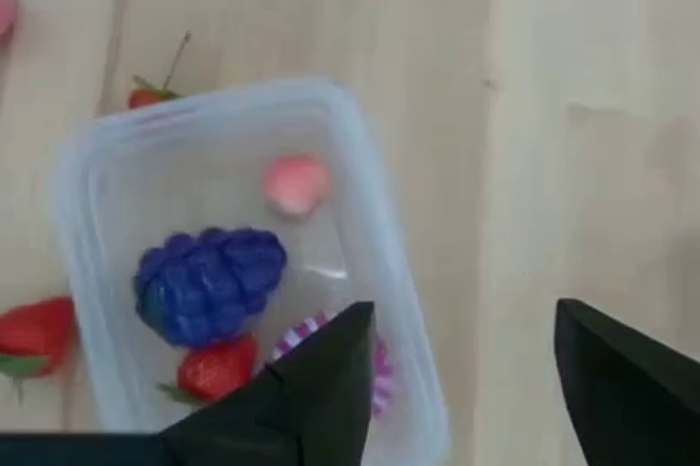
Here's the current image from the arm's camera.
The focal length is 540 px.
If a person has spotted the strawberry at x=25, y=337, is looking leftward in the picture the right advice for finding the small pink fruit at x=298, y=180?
No
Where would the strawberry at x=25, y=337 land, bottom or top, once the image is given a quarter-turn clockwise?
Top
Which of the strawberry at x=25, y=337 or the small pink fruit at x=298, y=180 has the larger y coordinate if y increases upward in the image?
The small pink fruit
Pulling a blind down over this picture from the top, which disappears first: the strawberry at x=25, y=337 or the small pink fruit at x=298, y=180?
The small pink fruit
